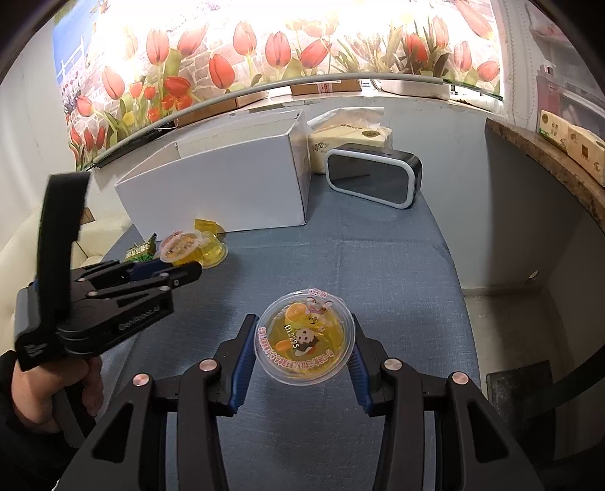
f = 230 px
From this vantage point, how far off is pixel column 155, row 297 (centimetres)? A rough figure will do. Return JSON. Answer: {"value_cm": 13}
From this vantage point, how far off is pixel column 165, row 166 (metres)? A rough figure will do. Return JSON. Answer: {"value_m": 0.24}
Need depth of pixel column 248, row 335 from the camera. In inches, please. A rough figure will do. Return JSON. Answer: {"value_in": 4}
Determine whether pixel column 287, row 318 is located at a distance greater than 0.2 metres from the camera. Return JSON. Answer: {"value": false}
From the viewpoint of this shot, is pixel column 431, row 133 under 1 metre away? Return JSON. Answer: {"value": true}
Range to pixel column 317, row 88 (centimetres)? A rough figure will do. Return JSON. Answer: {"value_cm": 57}
